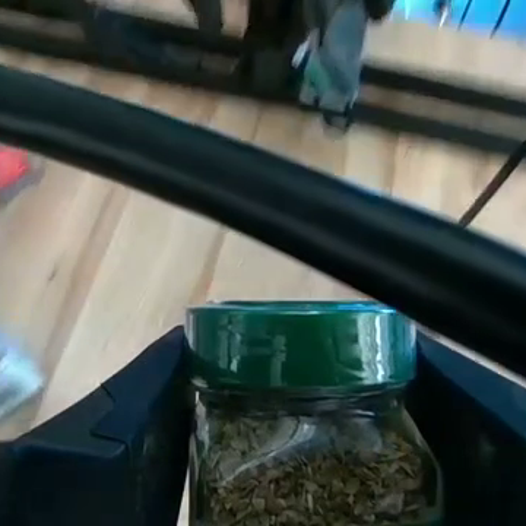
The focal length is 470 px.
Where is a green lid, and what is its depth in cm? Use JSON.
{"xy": [301, 348], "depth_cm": 7.2}
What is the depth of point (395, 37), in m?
0.513
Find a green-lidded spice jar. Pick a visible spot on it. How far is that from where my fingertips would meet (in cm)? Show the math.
Where the fingertips would meet: pixel (293, 345), depth ≈ 10.9 cm
Green-lidded spice jar: pixel (301, 437), depth ≈ 6.9 cm
Ahead = object depth - fingertip depth = 6.9 - 10.9 = -4.0 cm
Right of the fingertips ≈ -0.3 cm
Down from the fingertips ≈ 0.7 cm
Total distance = √(ahead² + right² + down²) = √((-4.0)² + (-0.3)² + 0.7²) = 4.1 cm
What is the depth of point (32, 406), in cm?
31.8
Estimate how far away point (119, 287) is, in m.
0.362
